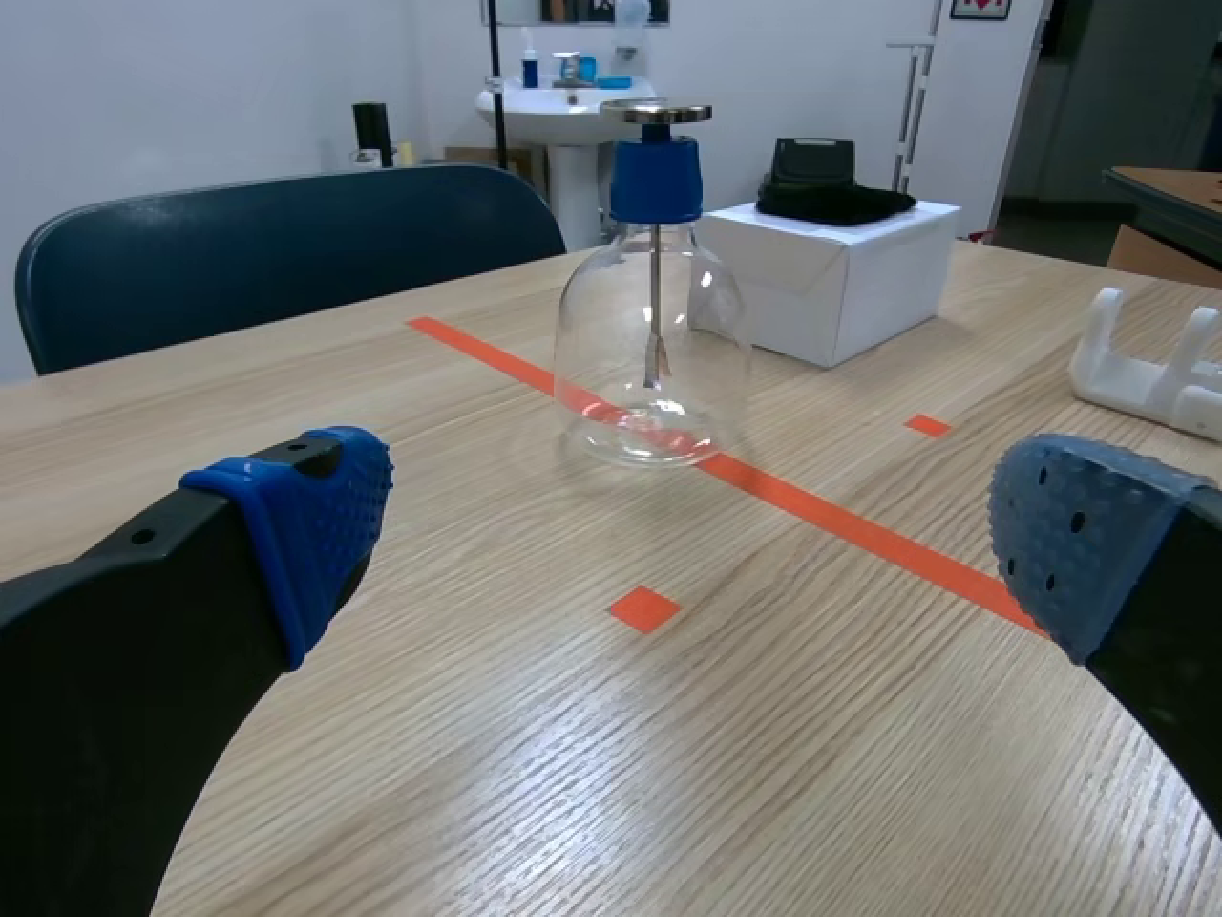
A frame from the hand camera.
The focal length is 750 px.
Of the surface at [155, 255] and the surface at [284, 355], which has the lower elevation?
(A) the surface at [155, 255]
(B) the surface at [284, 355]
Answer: B
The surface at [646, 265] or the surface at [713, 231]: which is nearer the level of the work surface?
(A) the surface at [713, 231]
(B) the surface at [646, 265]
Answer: A
